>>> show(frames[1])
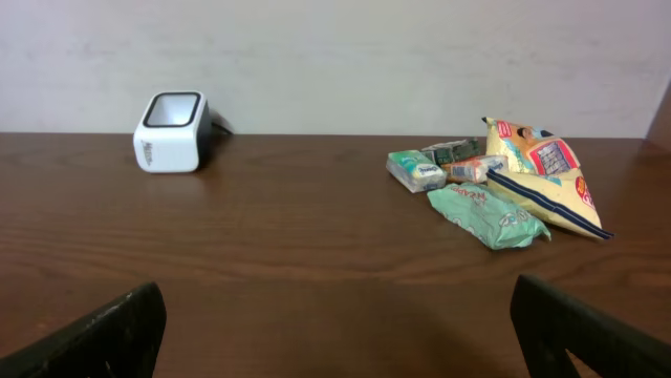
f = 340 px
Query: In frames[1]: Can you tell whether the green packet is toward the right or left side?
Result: Right
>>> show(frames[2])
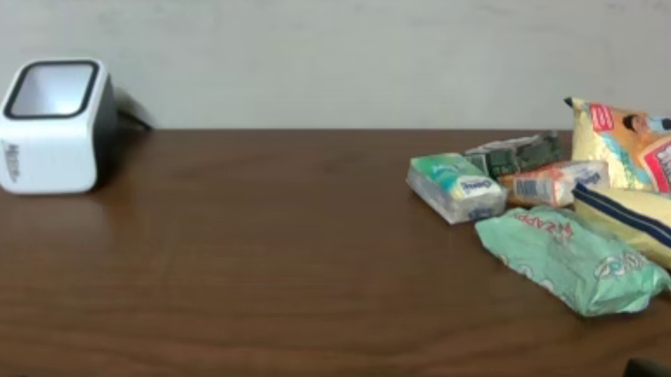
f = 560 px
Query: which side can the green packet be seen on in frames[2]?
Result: Right
